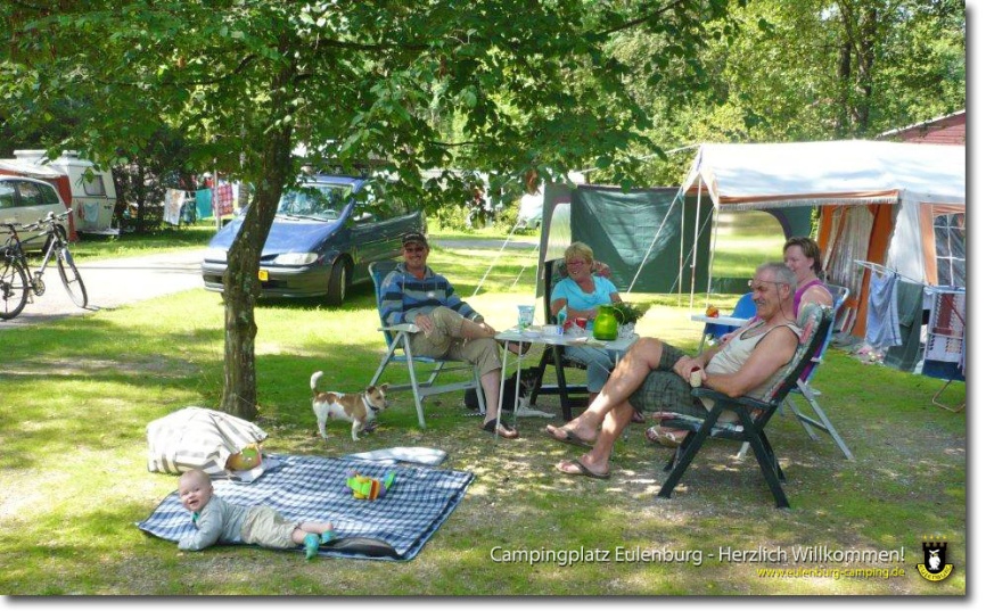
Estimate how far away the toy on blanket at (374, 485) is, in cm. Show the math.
Edges: (346, 483), (395, 480)
True size ≈ 24.7 cm
Size in pixels = sqrt((395 - 346)^2 + (483 - 480)^2) = 49 px
Focal length ≈ 970 px
Distance from the camera = focal length * true size / size in pixels = 970 * 24.7 / 49 = 489.0 cm
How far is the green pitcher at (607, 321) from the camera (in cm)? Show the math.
Edges: (605, 305), (605, 341)
True size ≈ 21.7 cm
Size in pixels = 341 - 305 = 36 px
Distance from the camera = focal length * true size / size in pixels = 970 * 21.7 / 36 = 584.7 cm
